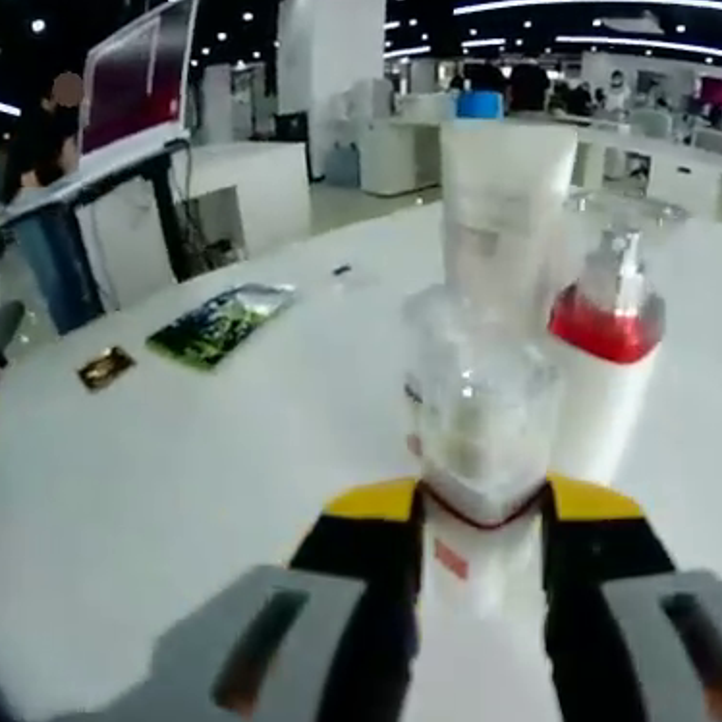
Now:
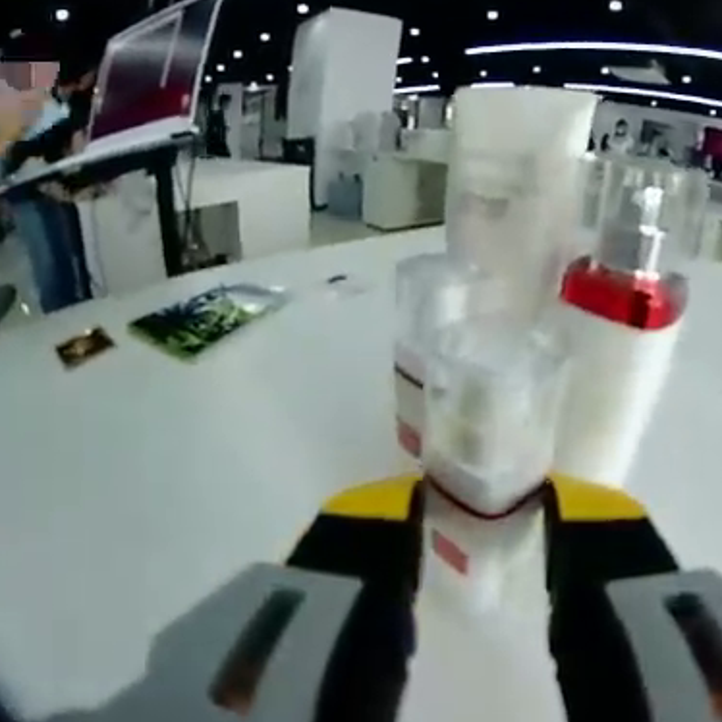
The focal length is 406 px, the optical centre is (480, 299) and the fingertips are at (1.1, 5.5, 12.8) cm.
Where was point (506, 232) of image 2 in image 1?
[498, 268]
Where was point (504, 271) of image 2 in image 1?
[497, 301]
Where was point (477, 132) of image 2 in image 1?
[468, 169]
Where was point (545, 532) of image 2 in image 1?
[542, 533]
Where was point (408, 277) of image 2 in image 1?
[411, 322]
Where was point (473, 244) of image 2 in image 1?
[467, 279]
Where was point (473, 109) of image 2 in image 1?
[469, 148]
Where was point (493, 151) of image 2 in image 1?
[483, 189]
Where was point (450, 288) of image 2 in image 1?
[446, 325]
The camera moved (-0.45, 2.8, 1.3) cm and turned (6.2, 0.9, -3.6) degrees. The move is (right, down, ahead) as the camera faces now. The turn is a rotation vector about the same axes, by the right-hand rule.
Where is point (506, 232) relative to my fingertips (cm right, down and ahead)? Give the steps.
Match in image 1: (498, 268)
Lens distortion: small
Without the rotation = (498, 268) rotated by (-6.2, -0.9, 3.6) degrees = (492, 313)
Parallax in y = 313 − 232 = 81 px
Pixels from centre = 313 − 299 = 14 px
Depth = (focal length × move down − pixels from centre × move ahead) / parallax = (406 × 2.8 − 14 × 1.3) / 81 = (1136.8 − 18.2) / 81 = 1118.6 / 81 = 13.8 cm
Right of the camera = (x − centre x) × depth / focal length = (506 − 480) × 13.8 / 406 = 0.9 cm
Down from the camera = (y − centre y) × depth / focal length = (232 − 299) × 13.8 / 406 = -2.3 cm
Offset = (right, down, depth) − fingertips = (0.9, -2.3, 13.8) − (1.1, 5.5, 12.8) = (-0.2, -7.8, 1.0) cm
Between the fingers? no
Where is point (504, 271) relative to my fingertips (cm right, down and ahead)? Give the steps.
Match in image 1: (497, 301)
Lens distortion: small
Without the rotation = (497, 301) rotated by (-6.2, -0.9, 3.6) degrees = (489, 346)
Parallax in y = 346 − 271 = 75 px
Pixels from centre = 346 − 299 = 47 px
Depth = (focal length × move down − pixels from centre × move ahead) / parallax = (406 × 2.8 − 47 × 1.3) / 75 = (1136.8 − 61.1) / 75 = 1075.7 / 75 = 14.3 cm
Right of the camera = (x − centre x) × depth / focal length = (504 − 480) × 14.3 / 406 = 0.8 cm
Down from the camera = (y − centre y) × depth / focal length = (271 − 299) × 14.3 / 406 = -1.0 cm
Offset = (right, down, depth) − fingertips = (0.8, -1.0, 14.3) − (1.1, 5.5, 12.8) = (-0.3, -6.5, 1.5) cm
Between the fingers? no
